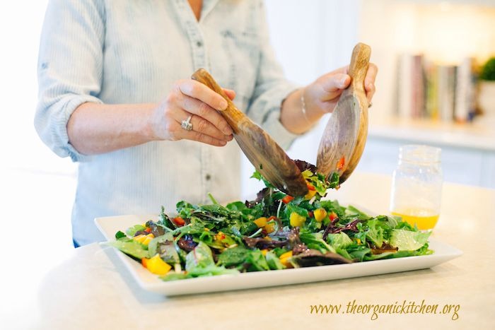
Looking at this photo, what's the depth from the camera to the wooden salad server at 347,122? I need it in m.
It's roughly 1.294 metres from the lens.
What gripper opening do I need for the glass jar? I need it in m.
The glass jar: about 0.075 metres.
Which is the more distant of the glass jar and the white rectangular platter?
The glass jar sits farther back.
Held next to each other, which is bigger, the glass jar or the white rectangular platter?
The white rectangular platter, by longest dimension.
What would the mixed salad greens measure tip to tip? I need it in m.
Probably 0.417 metres.
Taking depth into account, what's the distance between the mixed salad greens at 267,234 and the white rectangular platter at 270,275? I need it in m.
It's about 0.139 metres.
